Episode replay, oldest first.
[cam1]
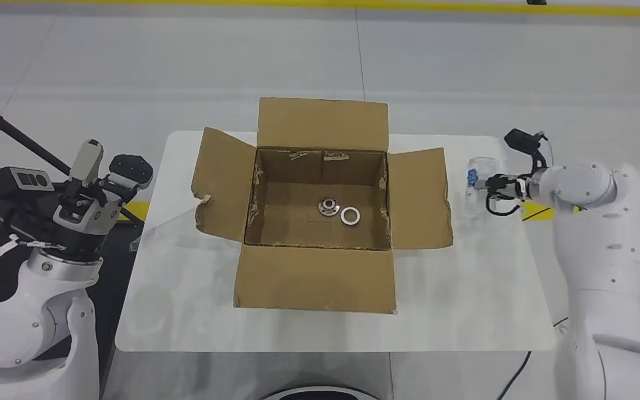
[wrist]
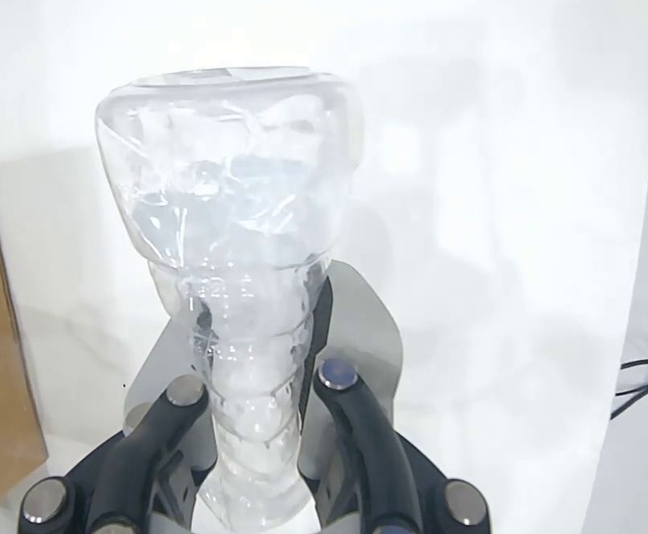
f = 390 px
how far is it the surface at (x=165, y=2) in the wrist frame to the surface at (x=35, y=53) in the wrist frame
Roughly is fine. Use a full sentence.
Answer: The surface at (x=165, y=2) in the wrist frame and the surface at (x=35, y=53) in the wrist frame are 101 mm apart.
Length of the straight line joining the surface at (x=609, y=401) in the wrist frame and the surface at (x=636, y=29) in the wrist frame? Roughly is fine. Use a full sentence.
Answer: Between the surface at (x=609, y=401) in the wrist frame and the surface at (x=636, y=29) in the wrist frame, the distance is 164 mm.
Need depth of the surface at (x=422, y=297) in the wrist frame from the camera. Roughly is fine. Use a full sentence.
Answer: Looking through the camera, the surface at (x=422, y=297) in the wrist frame is about 208 mm away.
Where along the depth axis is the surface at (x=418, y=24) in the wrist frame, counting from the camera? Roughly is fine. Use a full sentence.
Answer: The surface at (x=418, y=24) in the wrist frame is at a depth of 179 mm.
